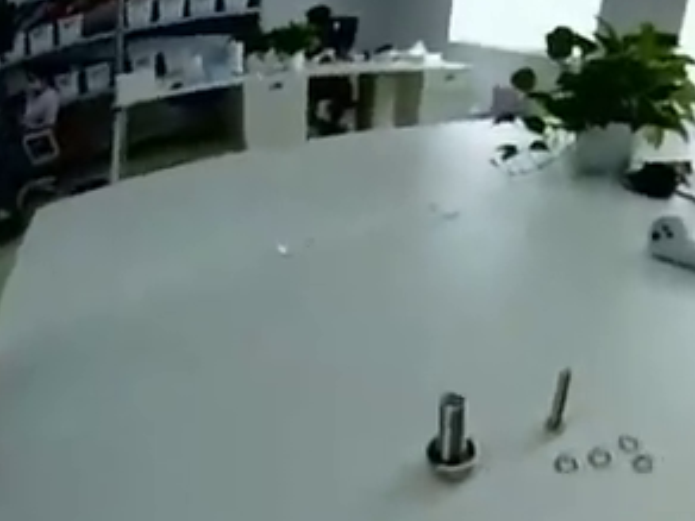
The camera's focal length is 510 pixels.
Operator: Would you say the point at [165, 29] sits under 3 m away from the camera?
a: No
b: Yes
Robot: a
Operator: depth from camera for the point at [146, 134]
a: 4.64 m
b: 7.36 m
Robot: a
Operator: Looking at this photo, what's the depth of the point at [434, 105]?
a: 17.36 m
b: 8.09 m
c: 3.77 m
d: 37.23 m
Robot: c
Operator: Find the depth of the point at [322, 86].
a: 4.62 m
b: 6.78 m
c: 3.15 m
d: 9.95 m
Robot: a
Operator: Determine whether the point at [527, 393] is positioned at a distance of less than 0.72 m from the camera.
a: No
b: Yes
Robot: b
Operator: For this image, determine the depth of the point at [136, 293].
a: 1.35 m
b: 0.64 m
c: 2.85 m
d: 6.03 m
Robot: b
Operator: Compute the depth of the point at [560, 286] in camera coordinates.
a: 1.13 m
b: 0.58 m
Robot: b
